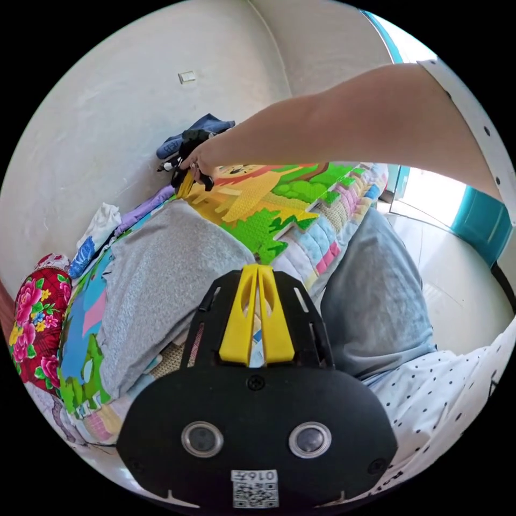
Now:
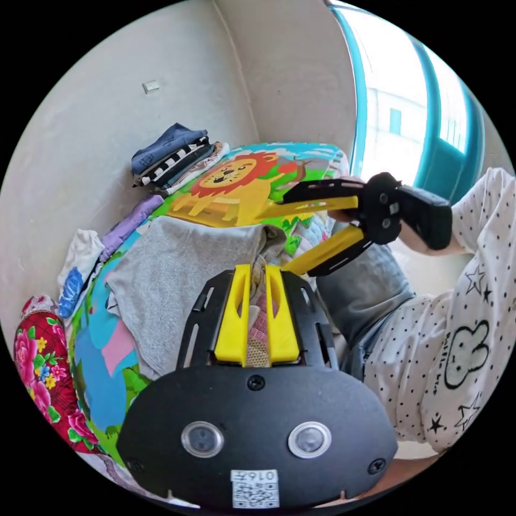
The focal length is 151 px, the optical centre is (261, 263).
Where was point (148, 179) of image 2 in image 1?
[169, 165]
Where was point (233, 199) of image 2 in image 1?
[237, 190]
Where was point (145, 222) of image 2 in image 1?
[160, 206]
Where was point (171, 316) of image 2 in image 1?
[128, 301]
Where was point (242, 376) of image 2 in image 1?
on the gripper
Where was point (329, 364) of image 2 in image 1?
on the gripper
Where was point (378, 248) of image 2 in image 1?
[406, 278]
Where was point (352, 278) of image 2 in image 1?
[363, 312]
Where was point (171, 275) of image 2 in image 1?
[145, 260]
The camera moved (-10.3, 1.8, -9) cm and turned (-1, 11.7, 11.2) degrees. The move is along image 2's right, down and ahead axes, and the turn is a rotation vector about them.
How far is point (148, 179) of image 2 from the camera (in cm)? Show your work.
Match in image 1: (169, 165)
Lens distortion: too large to triangulate
Estimated depth ≈ 56.3 cm
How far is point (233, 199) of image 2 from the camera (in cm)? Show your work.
Match in image 1: (237, 190)
Lens distortion: too large to triangulate
Estimated depth ≈ 46.9 cm
